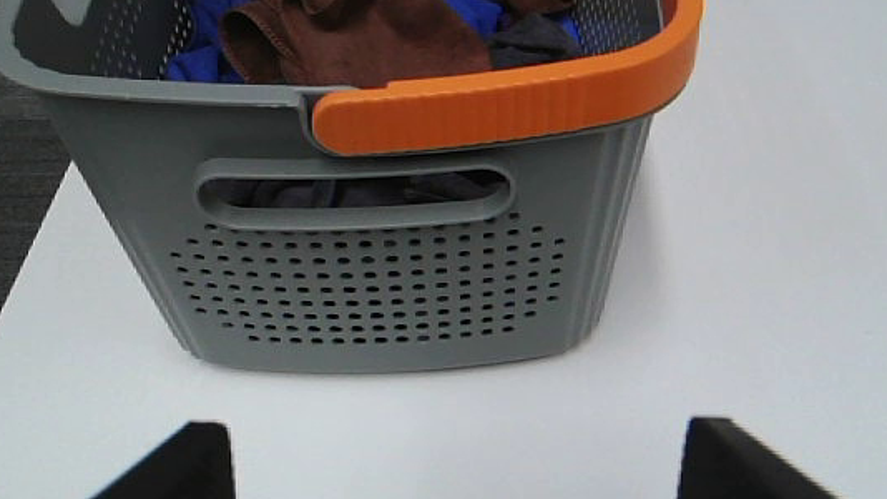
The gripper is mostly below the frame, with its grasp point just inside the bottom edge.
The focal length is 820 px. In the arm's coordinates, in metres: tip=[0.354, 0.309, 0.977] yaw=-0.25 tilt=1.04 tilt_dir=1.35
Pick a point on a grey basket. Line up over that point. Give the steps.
Grey basket: pixel (495, 278)
Going straight down, the gripper lands: below the image
Error right in the image ~ 0.015 m
Error up in the image ~ 0.170 m
Image right, in the arm's axes = (cos(yaw), sin(yaw)) = (cos(-0.25), sin(-0.25)) = (0.969, -0.247)
Image up, in the arm's axes = (-sin(yaw), cos(yaw)) = (0.247, 0.969)
Move = error right * image right + error up * image up = 0.015 * (0.969, -0.247) + 0.170 * (0.247, 0.969) = (0.057, 0.161) m
Goal = tip + move = (0.354, 0.309) + (0.057, 0.161) = (0.411, 0.470) m
Length of the move = sqrt(0.057**2 + 0.161**2) = 0.171 m
Lined up before moving (within 0.02 m)? 0.171 >= 0.02, so no
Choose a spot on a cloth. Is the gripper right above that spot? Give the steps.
Cloth: pixel (344, 12)
Going straight down, the gripper lands: below the image
Error right in the image ~ -0.058 m
Error up in the image ~ 0.317 m
Image right, in the arm's axes = (cos(yaw), sin(yaw)) = (cos(-0.25), sin(-0.25)) = (0.969, -0.247)
Image up, in the arm's axes = (-sin(yaw), cos(yaw)) = (0.247, 0.969)
Move = error right * image right + error up * image up = -0.058 * (0.969, -0.247) + 0.317 * (0.247, 0.969) = (0.022, 0.321) m
Goal = tip + move = (0.354, 0.309) + (0.022, 0.321) = (0.376, 0.630) m
Length of the move = sqrt(0.022**2 + 0.321**2) = 0.322 m
Lined up (within 0.02 m)? 0.322 >= 0.02, so no
